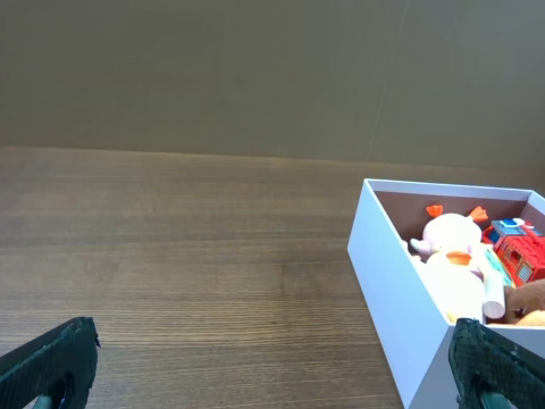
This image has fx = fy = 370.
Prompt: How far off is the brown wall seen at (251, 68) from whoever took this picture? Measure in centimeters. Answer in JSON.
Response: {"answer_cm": 56}

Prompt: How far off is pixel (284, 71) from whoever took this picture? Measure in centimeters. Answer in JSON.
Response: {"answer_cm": 56}

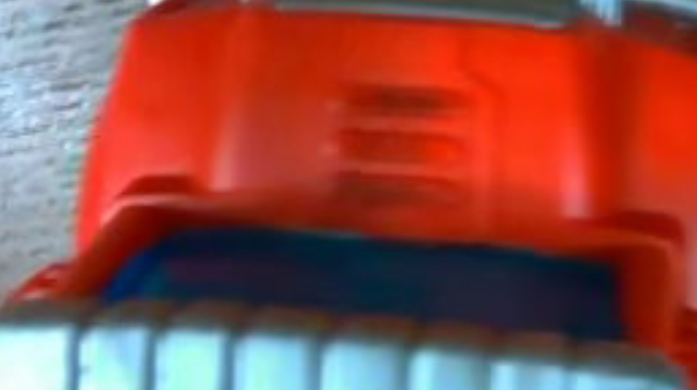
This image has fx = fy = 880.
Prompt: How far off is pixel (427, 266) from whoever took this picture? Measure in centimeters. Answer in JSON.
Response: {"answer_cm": 6}

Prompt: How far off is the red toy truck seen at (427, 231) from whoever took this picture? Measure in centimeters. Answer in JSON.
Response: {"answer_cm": 6}

